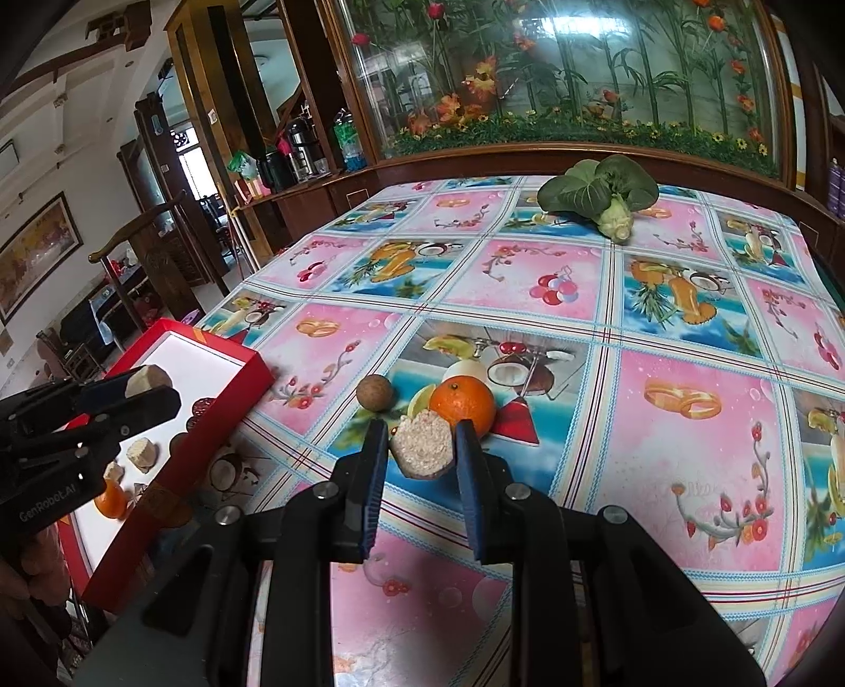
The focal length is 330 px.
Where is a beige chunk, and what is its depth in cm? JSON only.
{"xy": [421, 444], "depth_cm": 11.2}
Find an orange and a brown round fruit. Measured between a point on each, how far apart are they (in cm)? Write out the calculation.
Orange: at (462, 397), depth: about 15.3 cm
Brown round fruit: at (374, 392), depth: about 18.8 cm
Gap across the image: about 4.7 cm
Depth gap = 18.8 - 15.3 = 3.5 cm
Distance = sqrt(gap across the image^2 + depth gap^2) = sqrt(4.7^2 + 3.5^2) = 5.9 cm
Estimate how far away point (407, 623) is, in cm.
9.9
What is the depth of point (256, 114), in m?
1.55
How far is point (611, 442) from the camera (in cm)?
13.8
